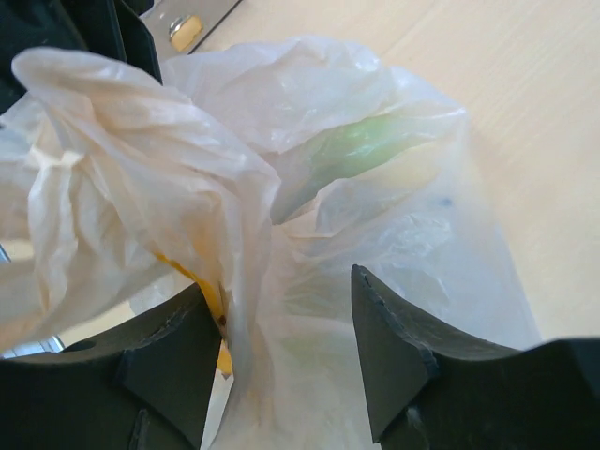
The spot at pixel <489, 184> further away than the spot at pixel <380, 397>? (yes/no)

yes

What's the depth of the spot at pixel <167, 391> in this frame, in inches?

3.3

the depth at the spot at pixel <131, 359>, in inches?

2.6

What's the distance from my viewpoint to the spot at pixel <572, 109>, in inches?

12.2

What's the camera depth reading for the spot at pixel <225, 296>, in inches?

5.0

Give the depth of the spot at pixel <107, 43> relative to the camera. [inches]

4.7

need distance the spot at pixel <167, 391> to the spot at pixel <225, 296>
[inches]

1.8

